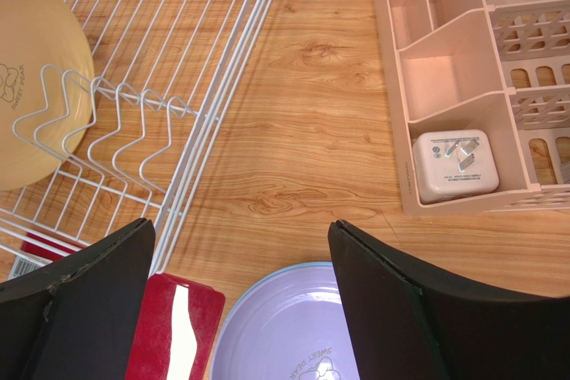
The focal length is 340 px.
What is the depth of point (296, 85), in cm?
39.5
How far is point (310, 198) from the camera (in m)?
0.36
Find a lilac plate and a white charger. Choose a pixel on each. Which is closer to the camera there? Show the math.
Lilac plate: pixel (283, 341), depth: about 31.2 cm
White charger: pixel (456, 172), depth: about 28.2 cm
Compare the depths: 28.2 < 31.2
Answer: white charger
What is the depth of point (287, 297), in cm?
31.5
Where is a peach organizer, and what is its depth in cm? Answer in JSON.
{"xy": [482, 56], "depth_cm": 29.6}
